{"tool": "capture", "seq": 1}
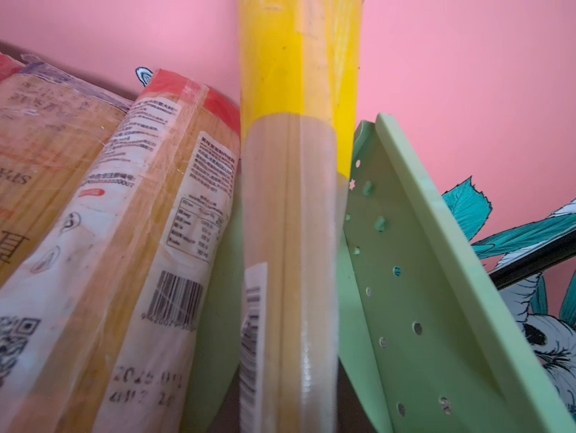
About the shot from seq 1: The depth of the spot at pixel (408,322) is 5 inches.
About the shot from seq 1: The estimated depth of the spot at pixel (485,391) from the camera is 4 inches.
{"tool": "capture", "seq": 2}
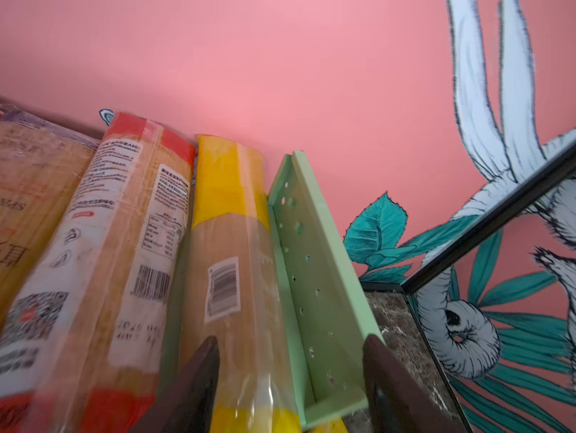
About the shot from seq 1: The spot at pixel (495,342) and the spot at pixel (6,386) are 6 inches apart.
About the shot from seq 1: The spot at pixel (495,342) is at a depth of 3 inches.
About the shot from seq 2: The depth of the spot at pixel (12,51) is 9 inches.
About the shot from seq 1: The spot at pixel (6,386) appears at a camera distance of 3 inches.
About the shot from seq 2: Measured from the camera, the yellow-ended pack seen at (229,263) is 7 inches away.
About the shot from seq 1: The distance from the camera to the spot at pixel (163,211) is 5 inches.
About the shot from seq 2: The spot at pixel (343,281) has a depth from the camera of 6 inches.
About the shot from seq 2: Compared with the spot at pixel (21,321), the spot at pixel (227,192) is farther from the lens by 5 inches.
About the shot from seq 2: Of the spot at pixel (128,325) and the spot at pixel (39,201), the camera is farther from the spot at pixel (39,201).
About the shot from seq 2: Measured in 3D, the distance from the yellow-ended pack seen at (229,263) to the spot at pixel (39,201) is 5 inches.
